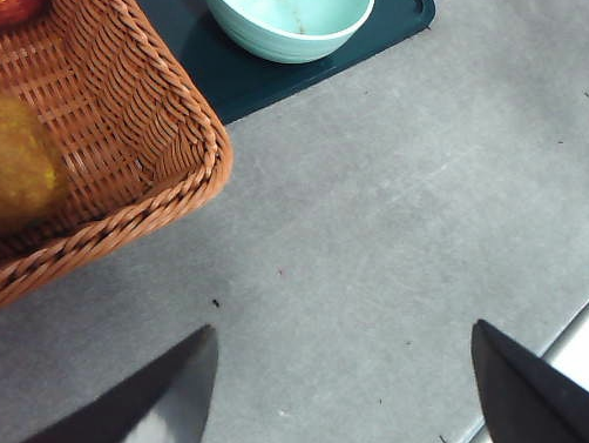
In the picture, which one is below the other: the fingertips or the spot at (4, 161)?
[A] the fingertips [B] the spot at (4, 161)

A

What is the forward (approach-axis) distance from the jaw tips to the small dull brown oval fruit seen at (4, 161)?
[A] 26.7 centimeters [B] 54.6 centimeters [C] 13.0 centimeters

C

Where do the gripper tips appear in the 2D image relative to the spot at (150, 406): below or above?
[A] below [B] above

B

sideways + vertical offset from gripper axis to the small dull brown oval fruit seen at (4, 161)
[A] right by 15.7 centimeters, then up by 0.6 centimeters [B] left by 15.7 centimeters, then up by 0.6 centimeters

B

